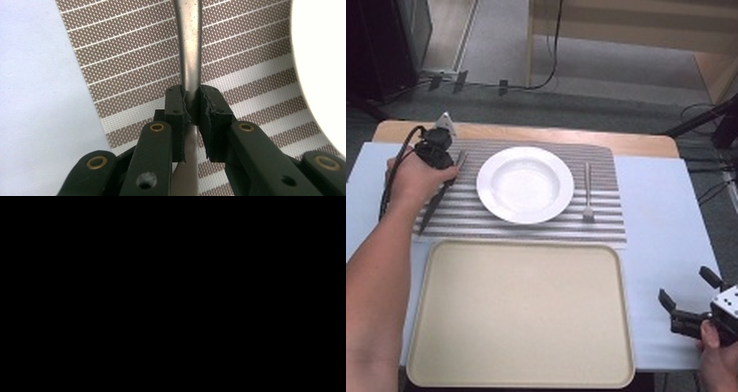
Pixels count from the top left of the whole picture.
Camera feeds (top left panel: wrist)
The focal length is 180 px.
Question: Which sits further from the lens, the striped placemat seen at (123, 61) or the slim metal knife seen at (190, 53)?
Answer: The striped placemat

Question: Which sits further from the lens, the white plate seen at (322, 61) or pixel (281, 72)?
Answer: Pixel (281, 72)

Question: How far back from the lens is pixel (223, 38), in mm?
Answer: 129 millimetres

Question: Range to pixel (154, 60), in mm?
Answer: 126 millimetres

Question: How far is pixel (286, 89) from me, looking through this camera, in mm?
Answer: 135 millimetres

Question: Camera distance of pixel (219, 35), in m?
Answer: 0.13 metres

